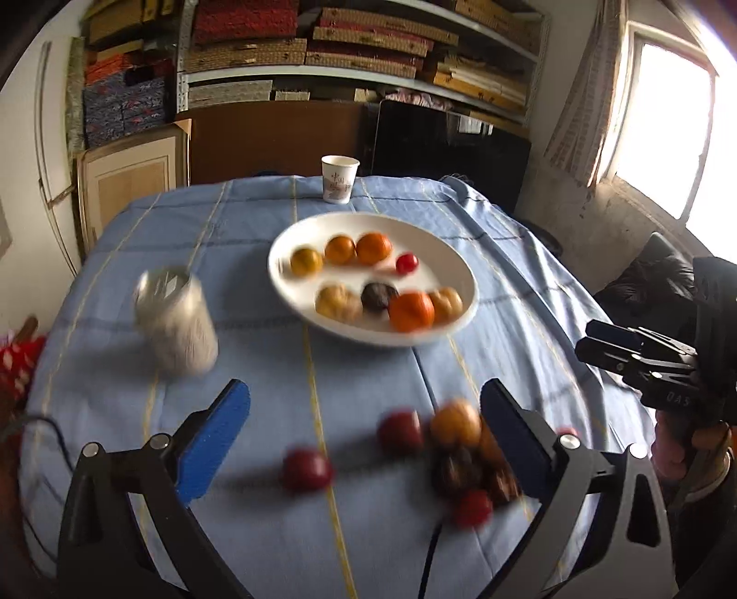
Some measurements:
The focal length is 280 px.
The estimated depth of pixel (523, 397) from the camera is 26.5 centimeters.
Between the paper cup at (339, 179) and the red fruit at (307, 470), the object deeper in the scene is the paper cup.
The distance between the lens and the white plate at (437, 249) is 40.8 centimeters.
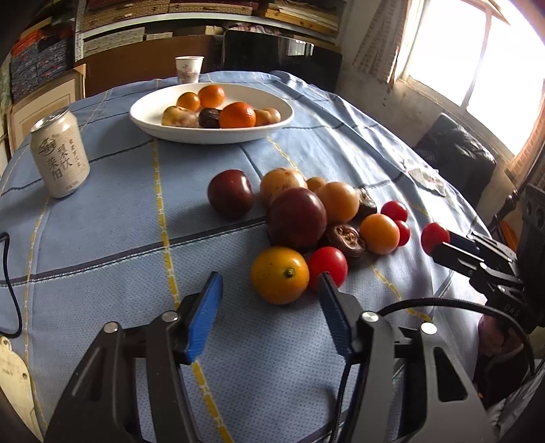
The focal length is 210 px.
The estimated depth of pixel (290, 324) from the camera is 12.6 centimeters.
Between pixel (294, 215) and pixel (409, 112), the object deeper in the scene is pixel (409, 112).
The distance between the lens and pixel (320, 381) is 9.7 centimeters.
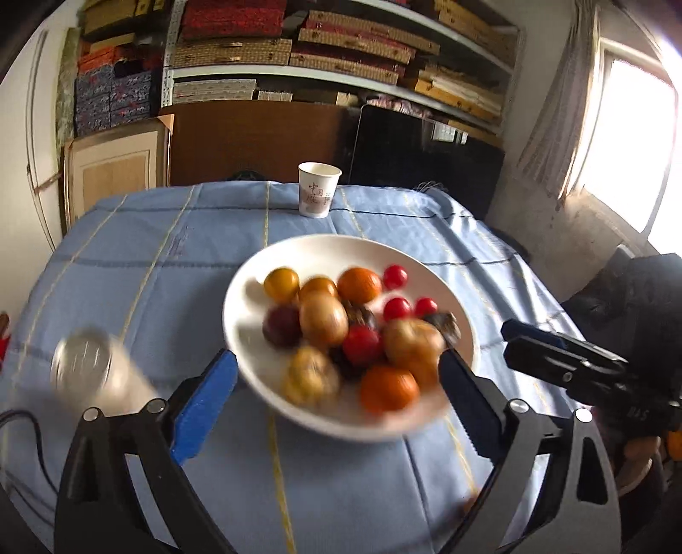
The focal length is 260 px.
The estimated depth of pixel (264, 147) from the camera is 106.5 centimeters.
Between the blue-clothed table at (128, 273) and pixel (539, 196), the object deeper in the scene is pixel (539, 196).
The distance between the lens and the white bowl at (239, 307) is 23.3 centimeters.
